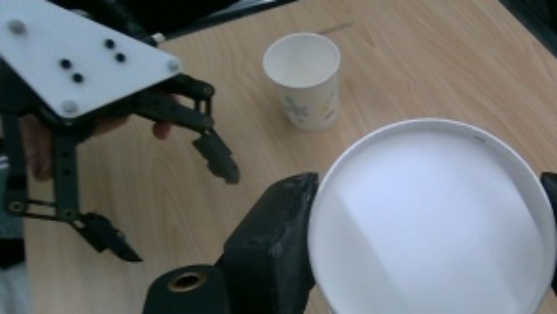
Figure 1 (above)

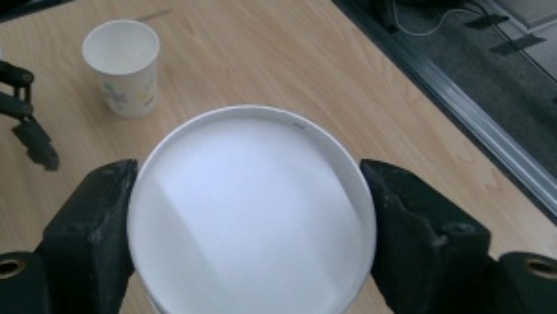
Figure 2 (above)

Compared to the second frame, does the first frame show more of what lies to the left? Yes
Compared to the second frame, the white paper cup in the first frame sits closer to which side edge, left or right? Right
